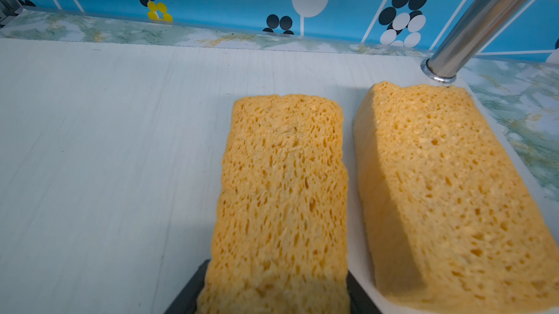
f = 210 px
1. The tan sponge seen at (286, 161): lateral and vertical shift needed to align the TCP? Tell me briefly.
Adjust 0.3 inches right and 1.7 inches up.
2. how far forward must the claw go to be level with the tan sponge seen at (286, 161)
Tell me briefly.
Still 0.7 inches.
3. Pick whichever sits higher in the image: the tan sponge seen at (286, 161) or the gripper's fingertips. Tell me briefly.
In the image, the tan sponge seen at (286, 161) appears higher than the gripper's fingertips.
